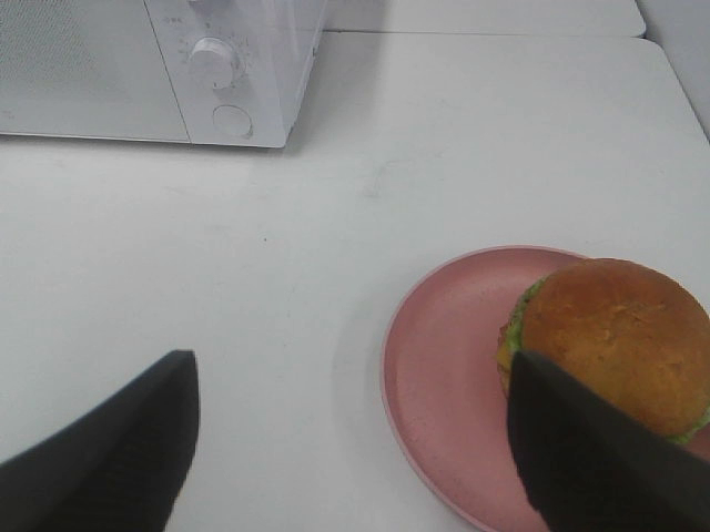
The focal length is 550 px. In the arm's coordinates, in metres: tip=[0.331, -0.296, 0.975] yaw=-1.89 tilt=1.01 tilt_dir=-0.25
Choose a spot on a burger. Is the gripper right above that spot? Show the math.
Burger: at (611, 338)
Spot straight below the gripper: below the image
Error right in the image ≈ 0.116 m
Error up in the image ≈ 0.080 m
Image right, in the arm's axes = (cos(yaw), sin(yaw)) = (cos(-1.89), sin(-1.89)) = (-0.314, -0.949)
Image up, in the arm's axes = (-sin(yaw), cos(yaw)) = (0.949, -0.314)
Move = error right · image right + error up · image up = 0.116 · (-0.314, -0.949) + 0.080 · (0.949, -0.314) = (0.039, -0.135) m
Target = tip + move = (0.331, -0.296) + (0.039, -0.135) = (0.370, -0.431) m
Distance to move = √(0.039² + (-0.135)²) = 0.141 m
Lined up (within 0.02 m)? 0.141 ≥ 0.02, so no
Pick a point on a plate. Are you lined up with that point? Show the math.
Plate: at (445, 367)
Spot straight below the gripper: below the image
Error right in the image ≈ 0.043 m
Error up in the image ≈ 0.110 m
Image right, in the arm's axes = (cos(yaw), sin(yaw)) = (cos(-1.89), sin(-1.89)) = (-0.314, -0.949)
Image up, in the arm's axes = (-sin(yaw), cos(yaw)) = (0.949, -0.314)
Move = error right · image right + error up · image up = 0.043 · (-0.314, -0.949) + 0.110 · (0.949, -0.314) = (0.091, -0.075) m
Target = tip + move = (0.331, -0.296) + (0.091, -0.075) = (0.422, -0.371) m
Distance to move = √(0.091² + (-0.075)²) = 0.118 m
Lined up (within 0.02 m)? 0.118 ≥ 0.02, so no
